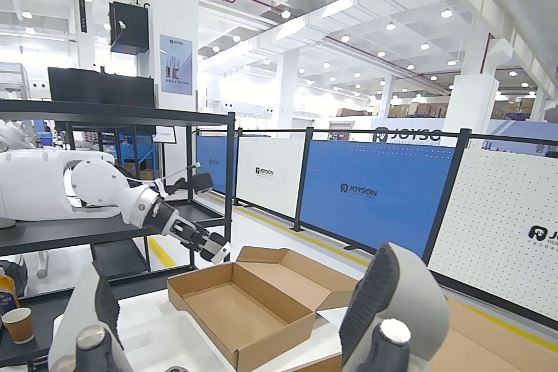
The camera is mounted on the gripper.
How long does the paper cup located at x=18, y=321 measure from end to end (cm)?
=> The true length of the paper cup located at x=18, y=321, not its pixel size, is 9.9 cm.
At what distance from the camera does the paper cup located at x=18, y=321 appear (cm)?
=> Along the camera's viewing axis, the paper cup located at x=18, y=321 is 72.5 cm out.
